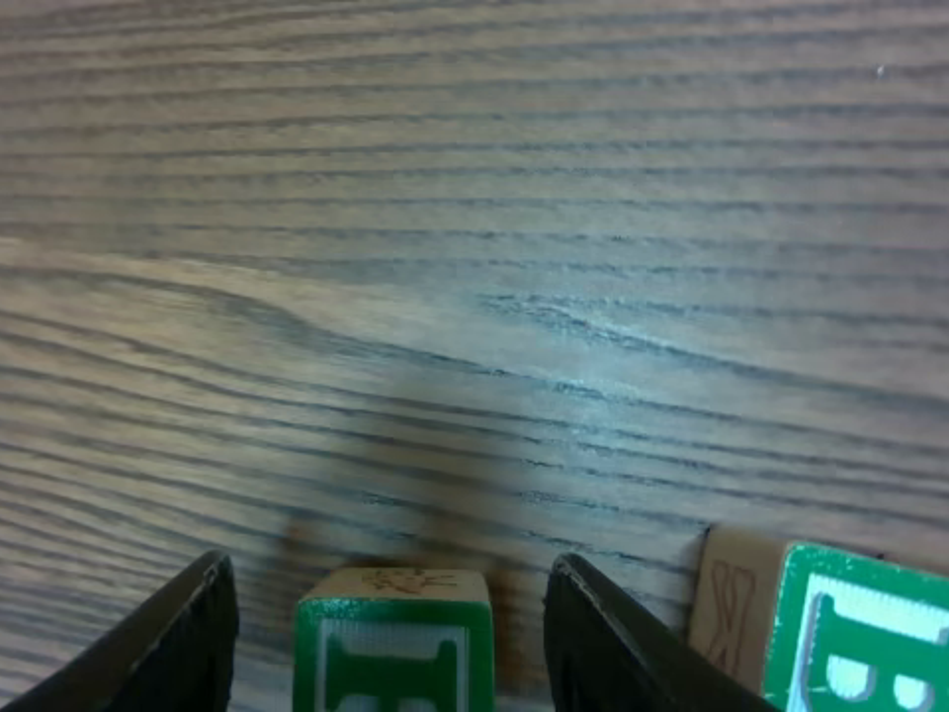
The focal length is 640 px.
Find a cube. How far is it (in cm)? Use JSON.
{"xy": [396, 629], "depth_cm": 9.0}
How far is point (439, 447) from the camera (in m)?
0.129
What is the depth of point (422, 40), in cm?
14.6
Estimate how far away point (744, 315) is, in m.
0.127
